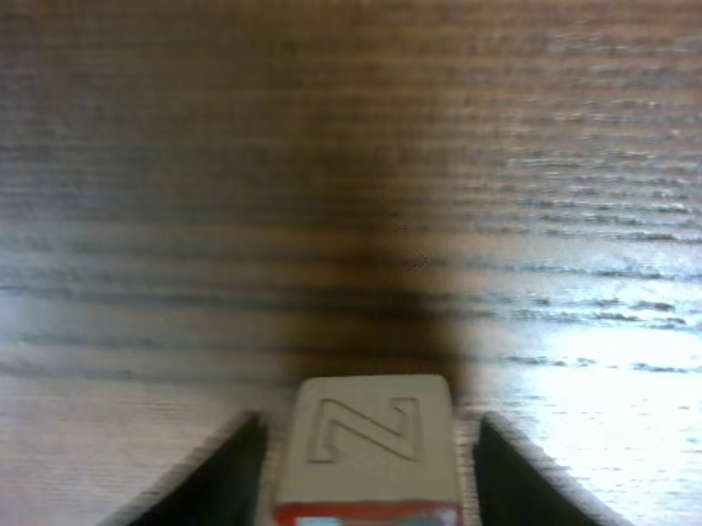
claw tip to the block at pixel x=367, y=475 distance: 1.9 cm.
